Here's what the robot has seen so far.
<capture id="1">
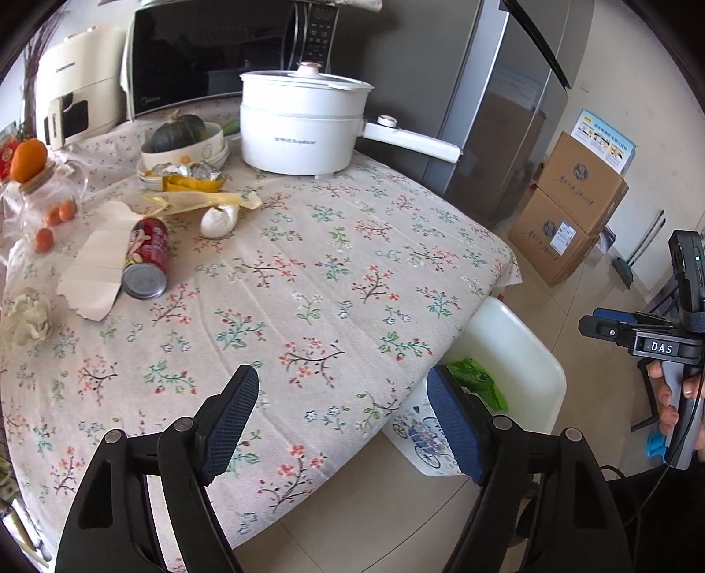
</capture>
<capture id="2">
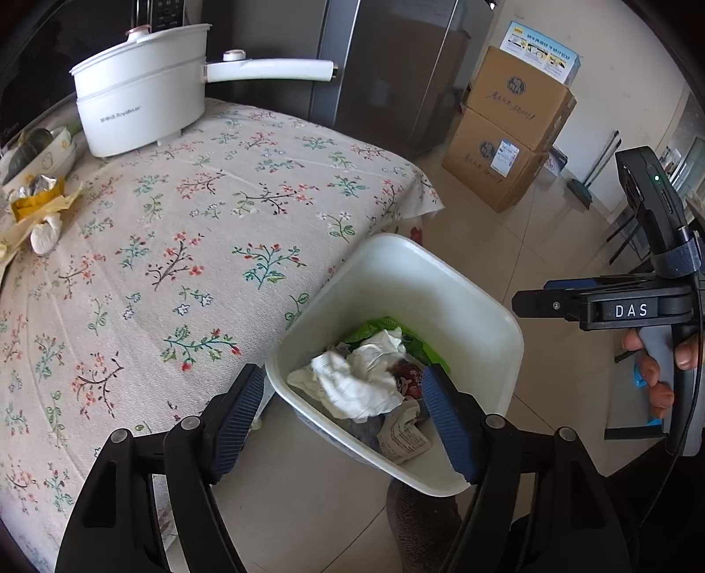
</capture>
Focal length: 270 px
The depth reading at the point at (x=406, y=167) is 31.6 centimeters.
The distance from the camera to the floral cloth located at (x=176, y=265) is 19.4 centimeters.
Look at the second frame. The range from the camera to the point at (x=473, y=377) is 34.3 centimeters.
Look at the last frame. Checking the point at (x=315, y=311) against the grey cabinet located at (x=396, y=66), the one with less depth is the point at (x=315, y=311).
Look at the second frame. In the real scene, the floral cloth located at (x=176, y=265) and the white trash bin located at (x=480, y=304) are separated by 31.1 centimeters, point to point.
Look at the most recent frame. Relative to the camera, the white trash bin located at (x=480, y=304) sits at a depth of 28.3 centimeters.
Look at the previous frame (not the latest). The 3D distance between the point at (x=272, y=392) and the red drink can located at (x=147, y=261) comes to 18.4 centimeters.
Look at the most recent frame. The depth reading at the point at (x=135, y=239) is 20.1 centimeters.
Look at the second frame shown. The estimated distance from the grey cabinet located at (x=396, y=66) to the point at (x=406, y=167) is 43.8 centimeters.
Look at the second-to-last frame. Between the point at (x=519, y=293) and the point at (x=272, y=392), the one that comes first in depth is the point at (x=272, y=392).
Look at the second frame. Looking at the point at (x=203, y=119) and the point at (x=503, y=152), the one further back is the point at (x=503, y=152).
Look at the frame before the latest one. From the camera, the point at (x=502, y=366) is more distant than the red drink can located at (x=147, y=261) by 20.8 centimeters.
